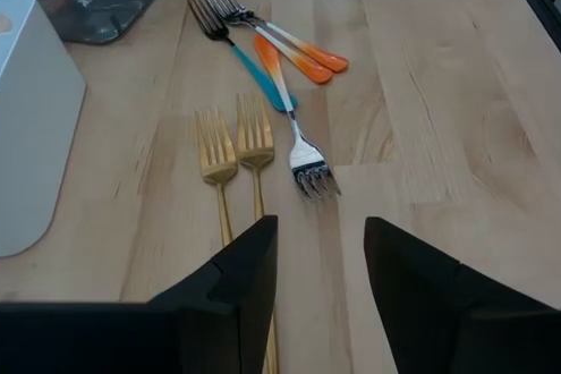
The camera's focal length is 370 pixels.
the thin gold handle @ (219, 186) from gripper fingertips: 6 inches
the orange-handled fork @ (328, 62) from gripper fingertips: 9 inches
